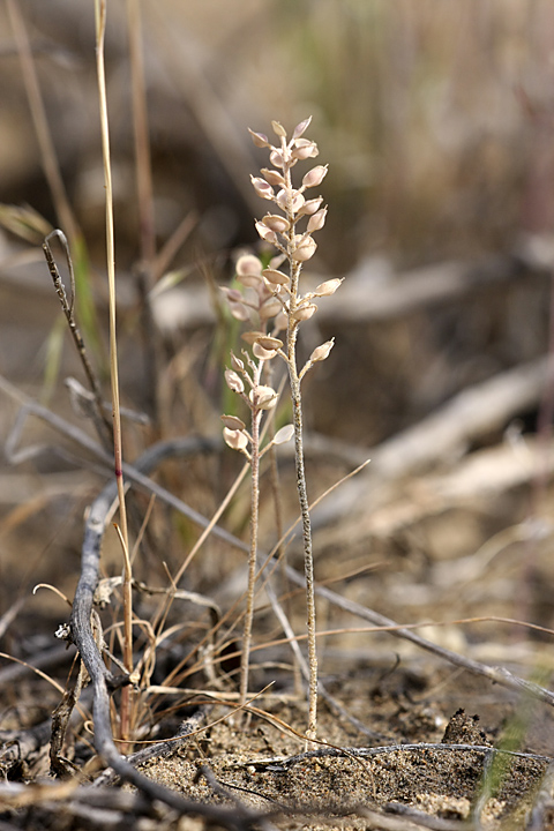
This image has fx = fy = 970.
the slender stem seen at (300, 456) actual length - 8.7 cm.
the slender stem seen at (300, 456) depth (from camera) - 14.2 cm.
